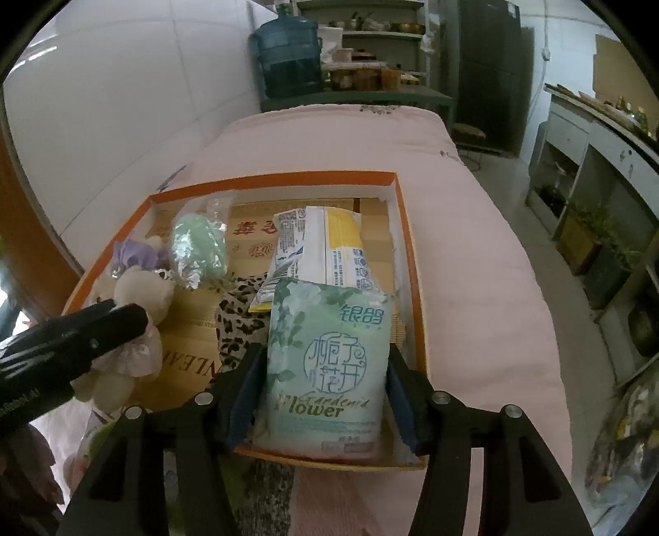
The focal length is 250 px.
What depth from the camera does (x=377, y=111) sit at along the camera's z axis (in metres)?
0.475

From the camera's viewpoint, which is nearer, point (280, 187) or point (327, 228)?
point (327, 228)

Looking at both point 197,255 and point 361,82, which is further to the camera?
point 361,82

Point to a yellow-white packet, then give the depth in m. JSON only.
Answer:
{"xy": [329, 247], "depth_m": 0.157}

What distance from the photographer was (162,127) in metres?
0.370

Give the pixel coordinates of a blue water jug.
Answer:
(292, 53)

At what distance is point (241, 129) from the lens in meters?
0.511

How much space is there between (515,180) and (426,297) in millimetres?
1868

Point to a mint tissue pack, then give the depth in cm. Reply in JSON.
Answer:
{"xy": [325, 363], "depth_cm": 9.7}

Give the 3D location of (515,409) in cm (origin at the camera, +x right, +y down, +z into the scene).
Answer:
(6.5, 4.3, 6.0)

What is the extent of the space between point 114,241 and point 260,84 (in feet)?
3.321

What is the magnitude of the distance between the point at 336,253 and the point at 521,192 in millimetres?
1752

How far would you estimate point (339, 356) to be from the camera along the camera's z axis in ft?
0.321

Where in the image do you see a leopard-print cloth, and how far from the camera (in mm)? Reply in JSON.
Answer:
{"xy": [239, 321], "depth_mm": 134}

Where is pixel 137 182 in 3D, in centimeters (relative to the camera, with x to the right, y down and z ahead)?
(-33.4, -17.8, 33.7)

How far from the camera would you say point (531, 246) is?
899 millimetres

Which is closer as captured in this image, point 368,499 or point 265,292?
point 368,499

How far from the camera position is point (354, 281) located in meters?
0.136

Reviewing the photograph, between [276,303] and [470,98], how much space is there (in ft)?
7.213

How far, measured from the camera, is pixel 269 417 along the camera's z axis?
92mm

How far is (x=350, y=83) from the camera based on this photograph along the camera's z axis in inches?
32.00

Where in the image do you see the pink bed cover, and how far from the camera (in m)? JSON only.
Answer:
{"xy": [473, 255], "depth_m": 0.189}
